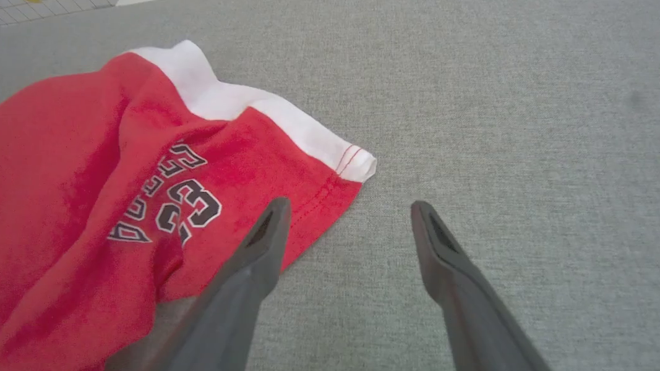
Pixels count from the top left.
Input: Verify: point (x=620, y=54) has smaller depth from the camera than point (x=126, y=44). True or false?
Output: True.
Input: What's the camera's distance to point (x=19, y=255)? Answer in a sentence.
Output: Measured from the camera, point (x=19, y=255) is 13.1 cm away.
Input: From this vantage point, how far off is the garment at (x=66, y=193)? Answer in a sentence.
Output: The garment at (x=66, y=193) has a depth from the camera of 14.3 cm.
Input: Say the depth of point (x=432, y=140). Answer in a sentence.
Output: The photo places point (x=432, y=140) at a depth of 16.7 cm.
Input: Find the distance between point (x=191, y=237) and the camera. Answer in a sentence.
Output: Point (x=191, y=237) lies at roughly 14.4 cm from the camera.
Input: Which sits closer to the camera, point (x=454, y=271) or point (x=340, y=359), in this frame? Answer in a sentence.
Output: Depth-wise, of point (x=454, y=271) and point (x=340, y=359), the nearer is point (x=454, y=271).
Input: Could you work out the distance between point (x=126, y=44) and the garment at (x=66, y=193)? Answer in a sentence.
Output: The vector from point (x=126, y=44) to the garment at (x=66, y=193) has a length of 17.5 cm.
